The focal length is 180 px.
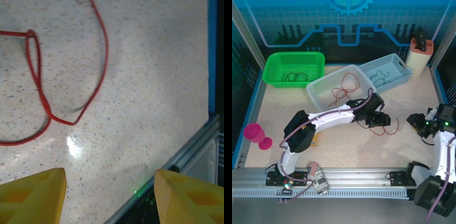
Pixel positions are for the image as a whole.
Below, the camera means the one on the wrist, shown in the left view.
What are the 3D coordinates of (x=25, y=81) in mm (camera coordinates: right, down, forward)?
(-78, -28, 162)

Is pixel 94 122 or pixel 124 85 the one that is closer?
pixel 94 122

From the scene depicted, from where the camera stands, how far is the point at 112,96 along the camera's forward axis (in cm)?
23.3

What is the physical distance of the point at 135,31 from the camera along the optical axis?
23.9 cm

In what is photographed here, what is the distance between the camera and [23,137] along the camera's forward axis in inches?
6.64

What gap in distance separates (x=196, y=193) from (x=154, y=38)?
242mm

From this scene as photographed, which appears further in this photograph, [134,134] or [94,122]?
[134,134]

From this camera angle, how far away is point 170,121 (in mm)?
337

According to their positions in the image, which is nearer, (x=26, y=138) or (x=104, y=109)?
(x=26, y=138)

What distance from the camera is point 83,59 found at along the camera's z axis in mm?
196

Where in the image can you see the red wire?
[39, 89]

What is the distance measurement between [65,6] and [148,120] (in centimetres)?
19.5

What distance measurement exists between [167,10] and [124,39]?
102mm

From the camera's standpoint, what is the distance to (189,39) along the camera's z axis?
330mm

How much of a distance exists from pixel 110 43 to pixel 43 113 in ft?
0.367

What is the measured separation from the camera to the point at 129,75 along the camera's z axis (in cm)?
24.7

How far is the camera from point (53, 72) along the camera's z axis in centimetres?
17.7

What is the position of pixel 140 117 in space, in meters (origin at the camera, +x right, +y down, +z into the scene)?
(0.043, 0.008, 0.278)
